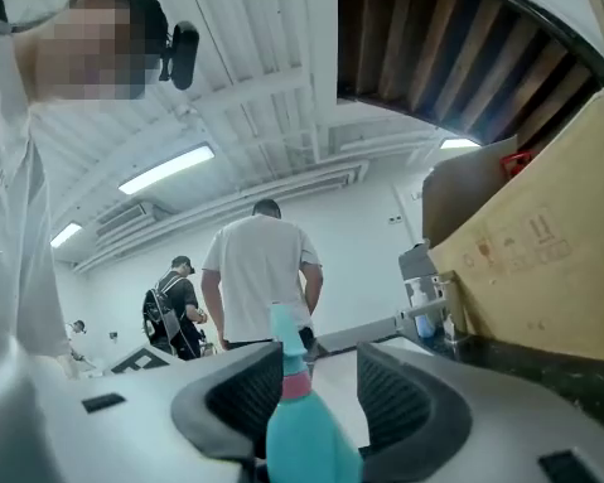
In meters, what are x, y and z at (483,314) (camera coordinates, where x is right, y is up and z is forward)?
(0.383, -0.152, 0.286)

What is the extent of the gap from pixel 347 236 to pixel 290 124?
1596 millimetres

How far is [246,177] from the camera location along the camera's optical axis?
2686 mm

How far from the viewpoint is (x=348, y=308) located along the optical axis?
2.35 m

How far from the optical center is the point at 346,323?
2303 millimetres

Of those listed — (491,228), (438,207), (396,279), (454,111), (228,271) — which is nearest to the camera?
(491,228)

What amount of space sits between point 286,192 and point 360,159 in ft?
3.67

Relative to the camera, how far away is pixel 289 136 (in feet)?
6.58

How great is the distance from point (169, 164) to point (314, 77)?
5.029 feet

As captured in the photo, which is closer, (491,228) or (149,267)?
(491,228)

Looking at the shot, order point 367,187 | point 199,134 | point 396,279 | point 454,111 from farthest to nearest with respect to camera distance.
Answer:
point 367,187, point 396,279, point 199,134, point 454,111

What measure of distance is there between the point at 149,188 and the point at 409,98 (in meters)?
3.24

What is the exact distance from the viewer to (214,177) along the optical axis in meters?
2.50

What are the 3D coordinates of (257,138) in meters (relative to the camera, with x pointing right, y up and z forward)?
(-0.521, 1.199, 2.068)

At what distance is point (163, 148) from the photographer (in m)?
1.77

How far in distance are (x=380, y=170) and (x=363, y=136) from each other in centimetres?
83.1

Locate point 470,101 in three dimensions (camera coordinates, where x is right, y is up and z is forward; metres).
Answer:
(1.444, 1.266, 1.098)

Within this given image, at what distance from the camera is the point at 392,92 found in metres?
1.40

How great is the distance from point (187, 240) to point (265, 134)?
2.03 metres

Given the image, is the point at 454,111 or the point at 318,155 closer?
the point at 454,111

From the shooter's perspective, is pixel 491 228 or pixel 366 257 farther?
pixel 366 257

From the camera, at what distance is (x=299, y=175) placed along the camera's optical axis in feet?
8.02

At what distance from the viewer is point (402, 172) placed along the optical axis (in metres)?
2.77
